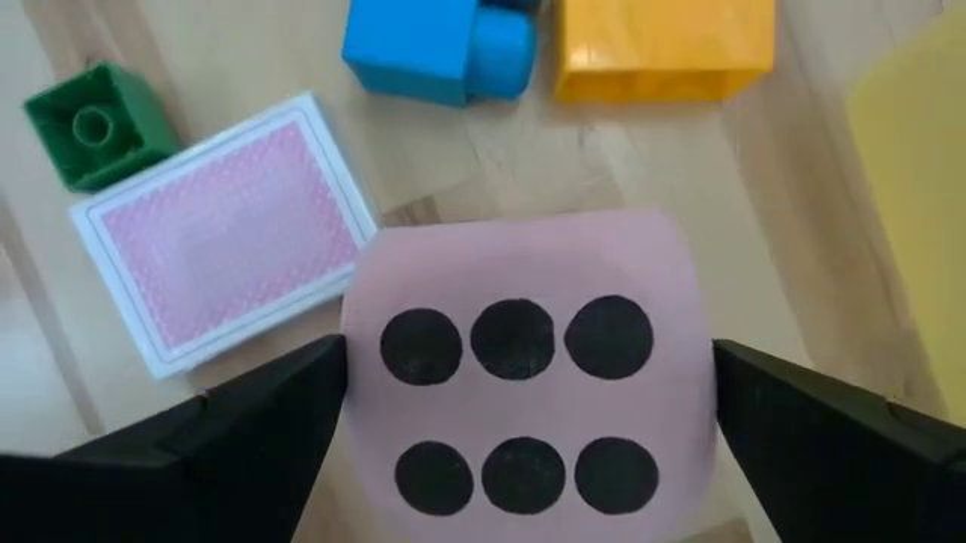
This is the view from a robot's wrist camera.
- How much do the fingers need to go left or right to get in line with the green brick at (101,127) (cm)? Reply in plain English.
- To line the gripper up with the green brick at (101,127), it needs to move 13.6cm to the left.
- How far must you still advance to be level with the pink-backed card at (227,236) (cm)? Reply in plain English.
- The pink-backed card at (227,236) lies ahead of the gripper tips, along the gripper axis, by 5.8cm.
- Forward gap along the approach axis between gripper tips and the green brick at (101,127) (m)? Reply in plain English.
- Along where the gripper points, the separation between its tips and the green brick at (101,127) is 0.072m.
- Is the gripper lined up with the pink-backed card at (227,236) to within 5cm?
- no
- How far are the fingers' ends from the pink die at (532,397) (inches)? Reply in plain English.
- The gap between the jaw tips and the pink die at (532,397) is about 0.4in.
